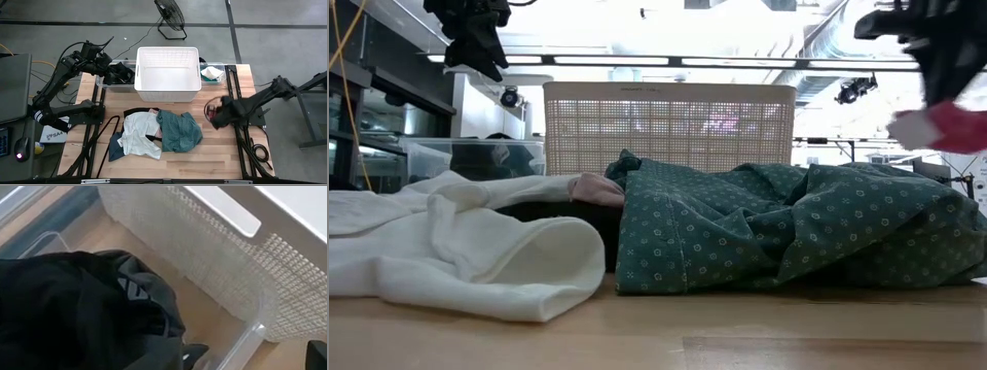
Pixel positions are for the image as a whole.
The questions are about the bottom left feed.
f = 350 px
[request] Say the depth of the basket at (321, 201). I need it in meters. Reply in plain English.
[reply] From the viewpoint of this photo, the basket at (321, 201) is 0.44 m away.
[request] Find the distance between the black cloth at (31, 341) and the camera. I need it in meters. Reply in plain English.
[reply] The distance from the camera to the black cloth at (31, 341) is 0.21 m.
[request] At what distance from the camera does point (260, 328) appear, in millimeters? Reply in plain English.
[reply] In this image, the depth of point (260, 328) is roughly 228 mm.
